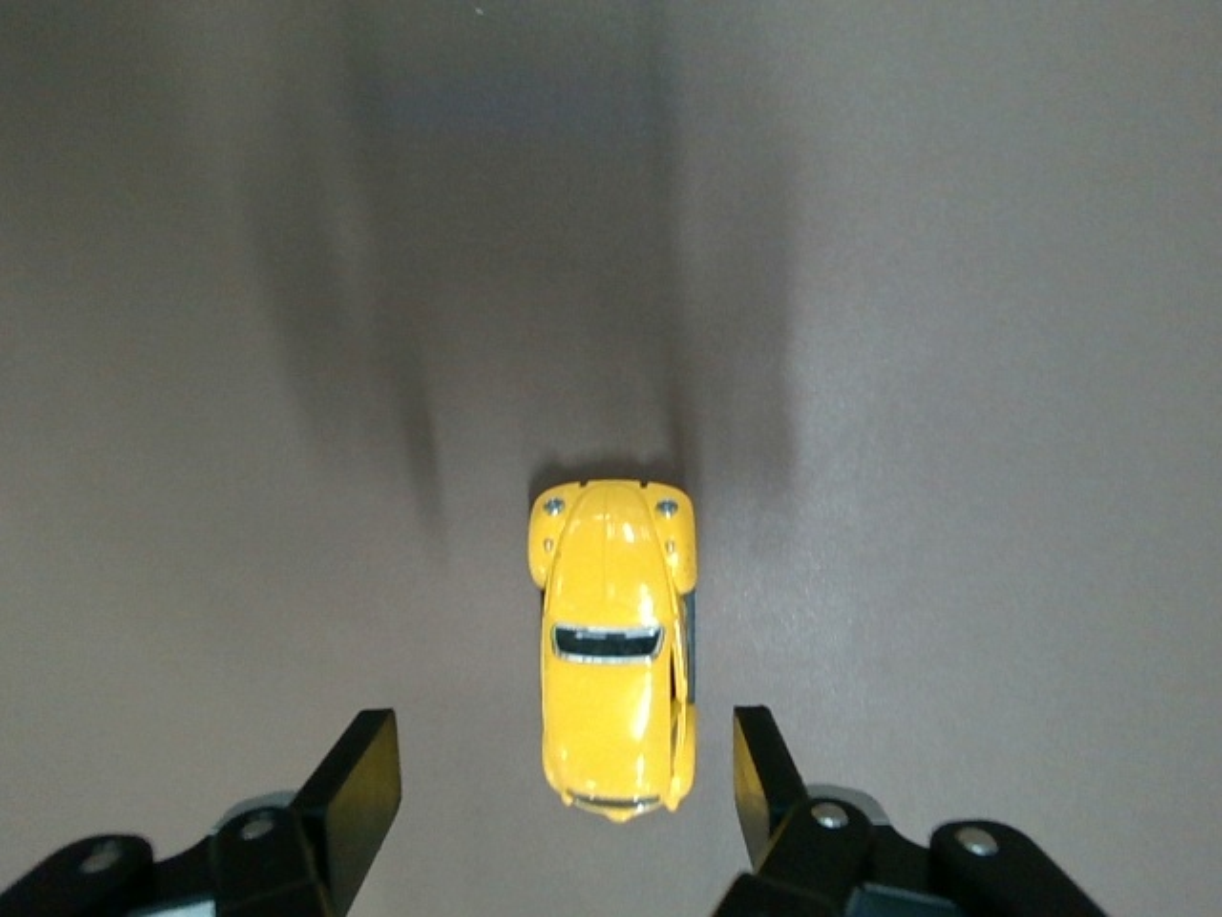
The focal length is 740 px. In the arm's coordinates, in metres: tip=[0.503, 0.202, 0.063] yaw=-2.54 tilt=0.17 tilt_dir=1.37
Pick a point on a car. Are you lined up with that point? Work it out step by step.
Car: at (615, 650)
Where the gripper would land: (582, 678)
Gap right in the picture ≈ 0.008 m
Gap up in the picture ≈ 0.009 m
Picture right, in the arm's axes = (cos(yaw), sin(yaw)) = (cos(-2.54), sin(-2.54)) = (-0.824, -0.566)
Picture up, in the arm's axes = (-sin(yaw), cos(yaw)) = (0.566, -0.824)
Move = gap right * picture right + gap up * picture up = 0.008 * (-0.824, -0.566) + 0.009 * (0.566, -0.824) = (-0.001, -0.012) m
Target = tip + move = (0.503, 0.202) + (-0.001, -0.012) = (0.502, 0.190) m
Distance to move = sqrt((-0.001)^2 + (-0.012)^2) = 0.012 m
Lined up (within 0.02 m)? 0.012 < 0.02, so yes
